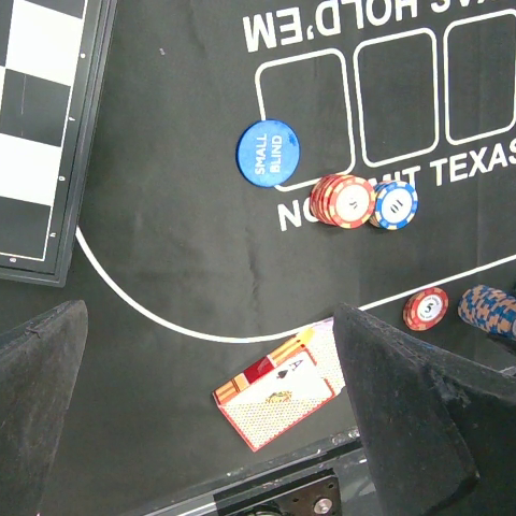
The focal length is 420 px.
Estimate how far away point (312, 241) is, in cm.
35.1
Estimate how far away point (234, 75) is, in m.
0.296
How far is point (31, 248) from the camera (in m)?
0.263
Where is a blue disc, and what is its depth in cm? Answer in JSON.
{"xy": [269, 151], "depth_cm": 31.4}
